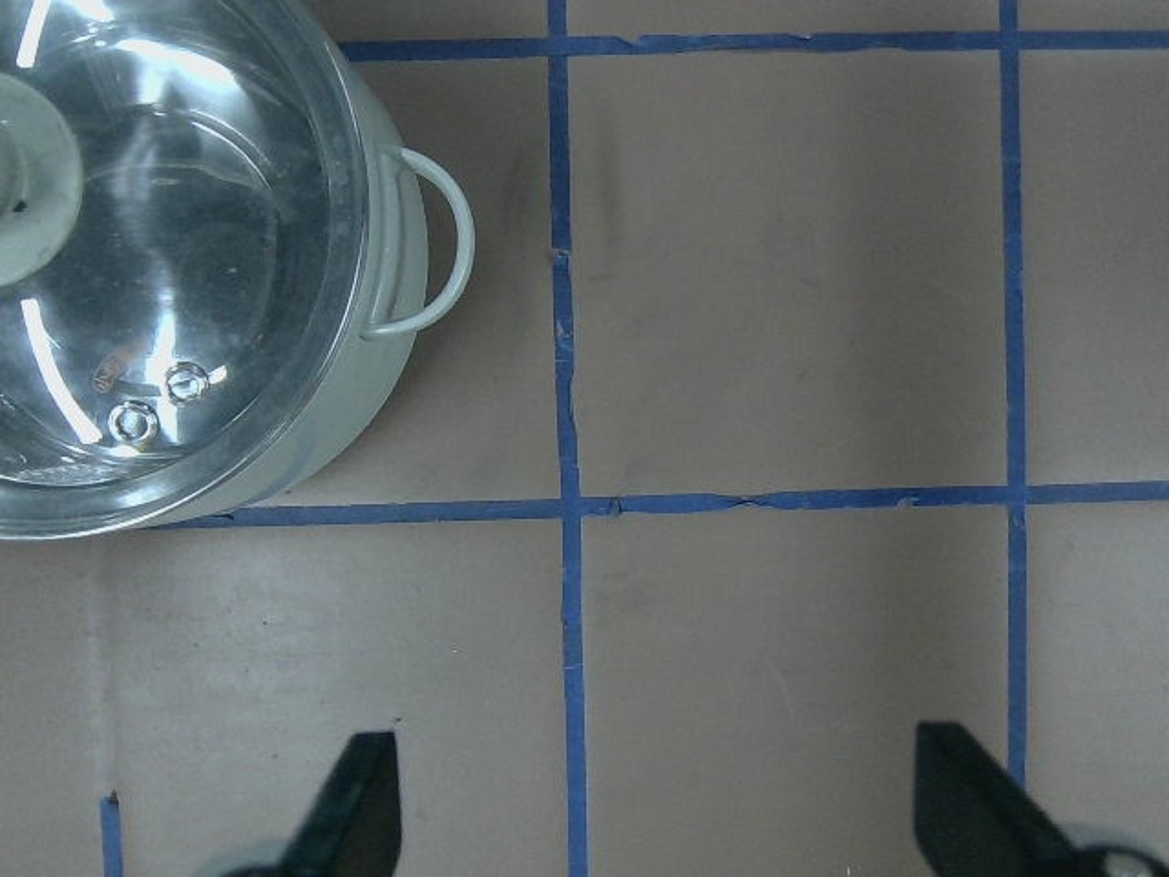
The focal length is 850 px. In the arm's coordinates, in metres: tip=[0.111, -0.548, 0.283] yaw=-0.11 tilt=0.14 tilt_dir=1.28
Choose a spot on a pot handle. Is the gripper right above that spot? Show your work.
Pot handle: pixel (428, 169)
Going straight down, the gripper lands at: (600, 563)
Offset right in the picture ≈ -0.064 m
Offset up in the picture ≈ 0.163 m
Picture right, in the arm's axes = (cos(yaw), sin(yaw)) = (cos(-0.11), sin(-0.11)) = (0.994, -0.110)
Picture up, in the arm's axes = (-sin(yaw), cos(yaw)) = (0.110, 0.994)
Move = offset right * picture right + offset up * picture up = -0.064 * (0.994, -0.110) + 0.163 * (0.110, 0.994) = (-0.046, 0.169) m
Goal = tip + move = (0.111, -0.548) + (-0.046, 0.169) = (0.065, -0.379) m
Length of the move = sqrt((-0.046)^2 + 0.169^2) = 0.175 m
Lined up (within 0.02 m)? 0.175 >= 0.02, so no
